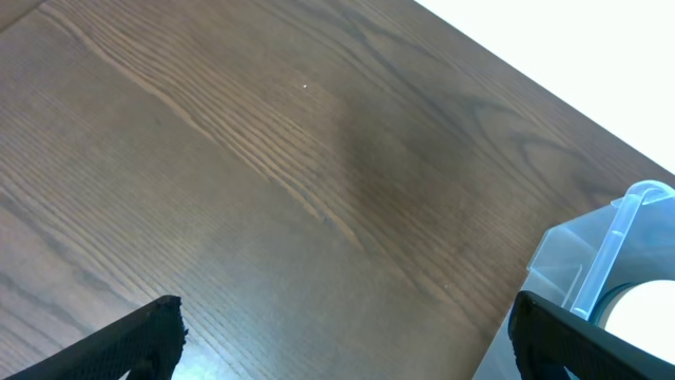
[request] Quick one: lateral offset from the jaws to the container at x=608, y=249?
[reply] 22.9 centimeters to the right
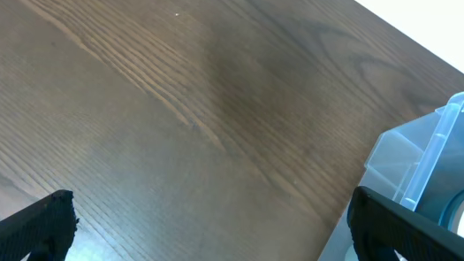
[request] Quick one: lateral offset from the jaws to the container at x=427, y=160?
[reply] 22.7 centimeters to the right
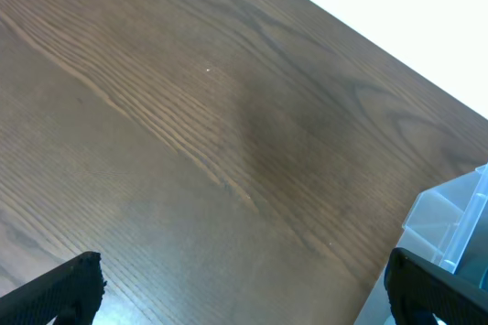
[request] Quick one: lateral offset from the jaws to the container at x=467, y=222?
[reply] 22.2 centimeters to the right
